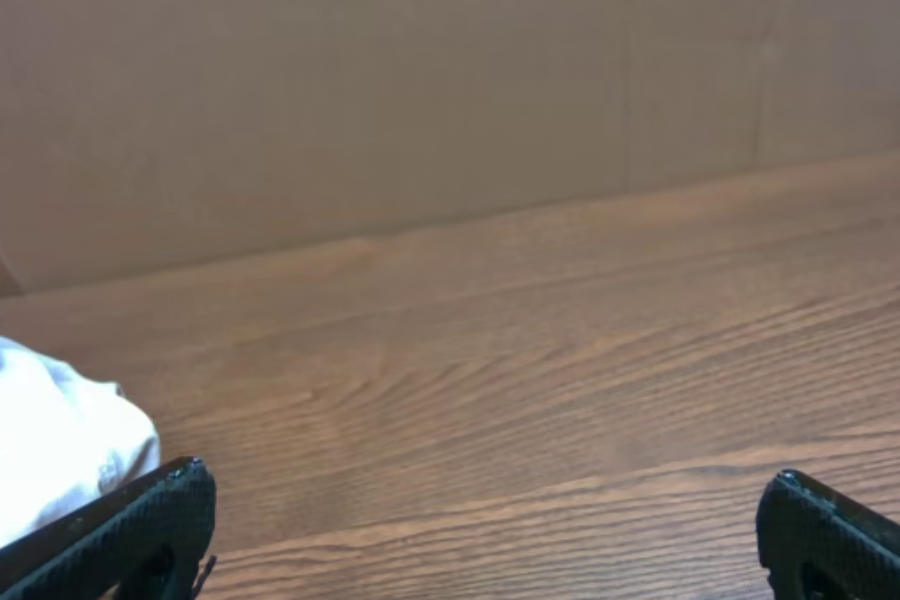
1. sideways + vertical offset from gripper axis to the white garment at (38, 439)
8 inches left, 4 inches down
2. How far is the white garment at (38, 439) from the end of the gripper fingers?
10 inches
